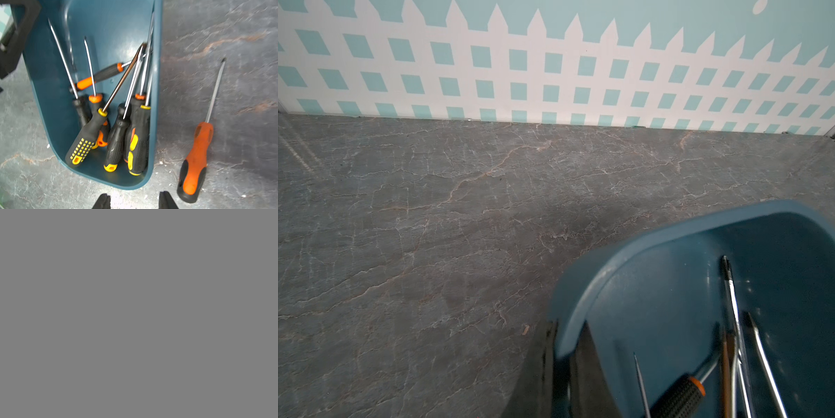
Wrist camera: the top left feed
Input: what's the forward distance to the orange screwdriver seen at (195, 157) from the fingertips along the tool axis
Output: About 89 millimetres.
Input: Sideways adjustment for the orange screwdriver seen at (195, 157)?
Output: Right: 80 millimetres.
